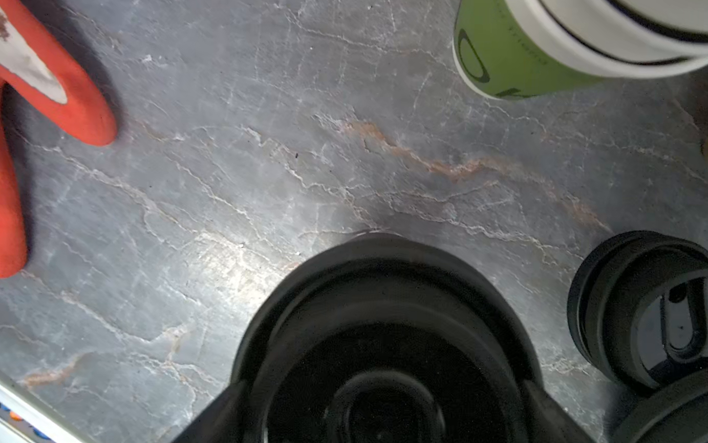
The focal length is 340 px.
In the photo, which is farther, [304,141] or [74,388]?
[74,388]

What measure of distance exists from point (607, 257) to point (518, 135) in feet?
0.280

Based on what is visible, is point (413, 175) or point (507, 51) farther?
point (413, 175)

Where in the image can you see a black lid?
(384, 314)

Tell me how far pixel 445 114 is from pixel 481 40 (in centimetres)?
6.4

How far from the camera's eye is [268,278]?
0.701 ft

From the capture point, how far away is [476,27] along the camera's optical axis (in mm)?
135

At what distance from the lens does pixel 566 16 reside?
84 millimetres

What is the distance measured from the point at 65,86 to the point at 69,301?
4.56 inches

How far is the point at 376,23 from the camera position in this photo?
0.193 metres

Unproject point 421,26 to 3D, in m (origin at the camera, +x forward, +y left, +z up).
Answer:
(0.192, -0.039, 0.105)

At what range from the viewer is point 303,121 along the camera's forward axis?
201 millimetres

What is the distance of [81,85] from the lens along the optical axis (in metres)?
0.189

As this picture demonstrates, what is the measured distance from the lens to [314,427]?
0.089m

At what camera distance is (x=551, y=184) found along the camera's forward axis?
20.0cm

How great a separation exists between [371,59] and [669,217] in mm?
205

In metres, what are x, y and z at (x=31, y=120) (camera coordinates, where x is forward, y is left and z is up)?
(0.207, 0.182, 0.054)

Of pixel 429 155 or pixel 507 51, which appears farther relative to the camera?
pixel 429 155
